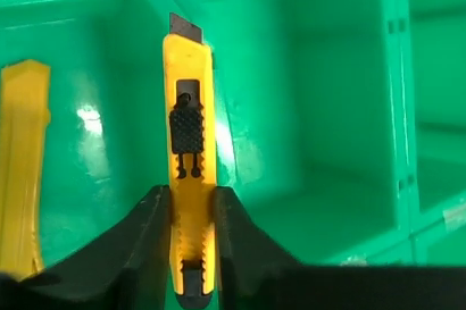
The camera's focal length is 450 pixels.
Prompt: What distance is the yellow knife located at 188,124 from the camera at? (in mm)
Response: 130 mm.

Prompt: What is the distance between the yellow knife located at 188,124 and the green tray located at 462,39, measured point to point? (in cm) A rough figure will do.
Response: 26 cm.

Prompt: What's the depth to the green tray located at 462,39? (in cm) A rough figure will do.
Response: 31 cm.

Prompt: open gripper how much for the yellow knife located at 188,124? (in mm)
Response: 14 mm.

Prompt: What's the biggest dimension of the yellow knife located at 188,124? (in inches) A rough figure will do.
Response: 4 in.

